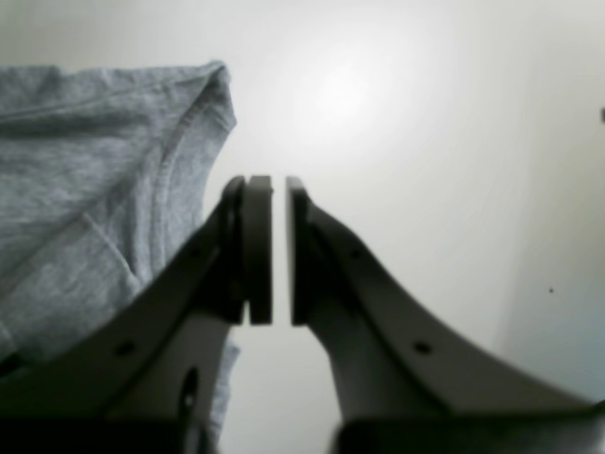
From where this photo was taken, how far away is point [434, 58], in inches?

~11 inches

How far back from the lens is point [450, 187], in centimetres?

~29 centimetres

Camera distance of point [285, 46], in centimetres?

~22 centimetres

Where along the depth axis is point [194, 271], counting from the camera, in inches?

~3 inches

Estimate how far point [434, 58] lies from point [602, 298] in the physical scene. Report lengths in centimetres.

~33 centimetres

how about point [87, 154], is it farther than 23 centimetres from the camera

no

